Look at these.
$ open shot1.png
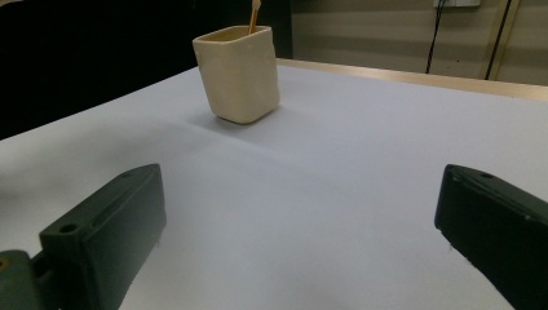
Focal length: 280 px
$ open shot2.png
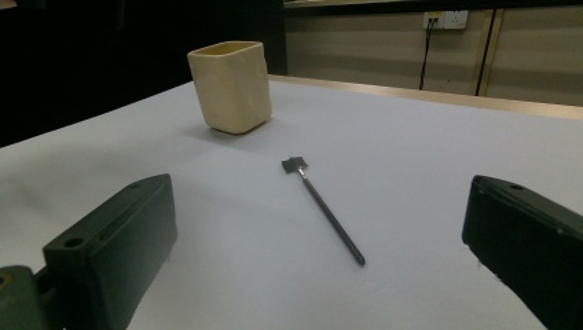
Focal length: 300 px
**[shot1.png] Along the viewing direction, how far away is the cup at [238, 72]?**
Around 33.4 cm

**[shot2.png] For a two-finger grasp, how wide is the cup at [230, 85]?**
Around 10.0 cm

